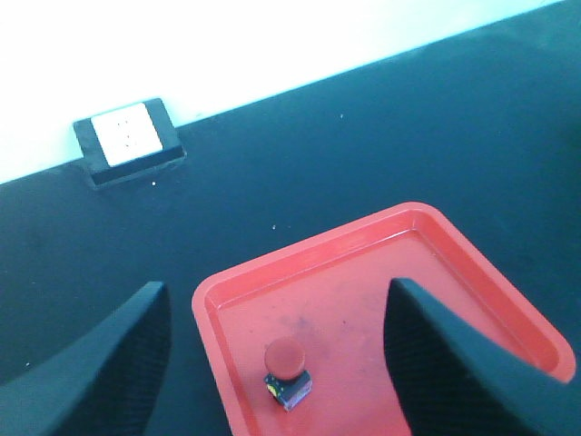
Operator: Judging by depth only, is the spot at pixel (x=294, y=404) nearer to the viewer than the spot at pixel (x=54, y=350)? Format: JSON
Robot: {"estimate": true}
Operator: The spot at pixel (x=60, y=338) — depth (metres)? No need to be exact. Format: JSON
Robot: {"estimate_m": 0.52}
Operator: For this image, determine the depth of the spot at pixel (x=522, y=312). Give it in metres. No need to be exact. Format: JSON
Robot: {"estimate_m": 0.47}
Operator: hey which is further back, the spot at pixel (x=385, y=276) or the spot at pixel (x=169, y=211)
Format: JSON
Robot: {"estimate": "spot at pixel (x=169, y=211)"}
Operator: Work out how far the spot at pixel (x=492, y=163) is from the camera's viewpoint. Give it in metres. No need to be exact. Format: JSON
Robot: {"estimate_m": 0.68}
